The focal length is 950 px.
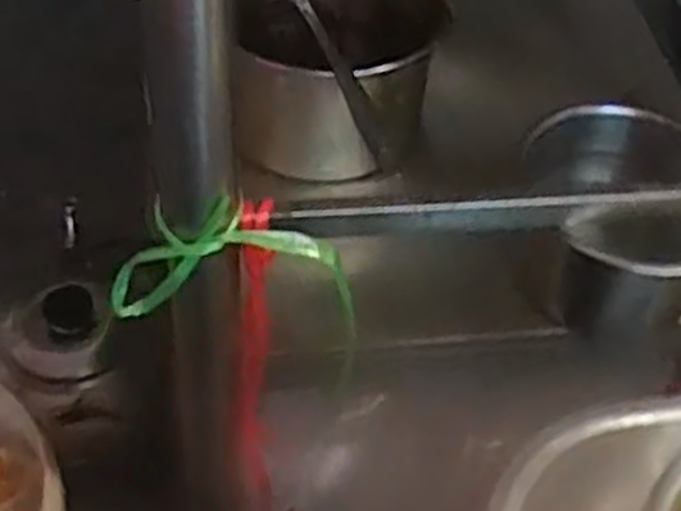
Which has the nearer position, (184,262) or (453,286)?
(184,262)

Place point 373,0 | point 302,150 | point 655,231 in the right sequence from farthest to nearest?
point 373,0, point 302,150, point 655,231

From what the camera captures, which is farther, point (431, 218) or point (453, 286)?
point (453, 286)

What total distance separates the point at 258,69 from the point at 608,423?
28.0 cm

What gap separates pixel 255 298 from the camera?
19.75 inches

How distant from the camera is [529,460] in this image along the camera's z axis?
0.431 metres

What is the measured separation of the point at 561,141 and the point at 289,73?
0.172 meters

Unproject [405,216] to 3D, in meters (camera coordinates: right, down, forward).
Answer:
(0.033, -0.020, 0.474)

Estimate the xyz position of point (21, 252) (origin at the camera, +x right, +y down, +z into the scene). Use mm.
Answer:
(-446, -6, 1336)

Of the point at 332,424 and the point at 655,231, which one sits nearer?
the point at 655,231

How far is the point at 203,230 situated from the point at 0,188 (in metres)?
0.973

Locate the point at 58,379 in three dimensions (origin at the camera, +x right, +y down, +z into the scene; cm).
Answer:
(-26.6, 11.5, 91.1)

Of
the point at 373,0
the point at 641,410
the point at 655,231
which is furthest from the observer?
the point at 373,0

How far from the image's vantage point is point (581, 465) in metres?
0.606

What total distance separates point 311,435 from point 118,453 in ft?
0.930

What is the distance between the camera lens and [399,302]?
64.1 cm

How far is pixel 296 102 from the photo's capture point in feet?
1.899

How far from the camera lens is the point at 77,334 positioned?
3.026 ft

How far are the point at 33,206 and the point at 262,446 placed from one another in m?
0.816

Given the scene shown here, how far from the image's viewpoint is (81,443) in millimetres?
868

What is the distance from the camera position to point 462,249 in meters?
0.618

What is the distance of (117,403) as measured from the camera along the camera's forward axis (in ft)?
2.865

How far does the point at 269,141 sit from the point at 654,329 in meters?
0.268
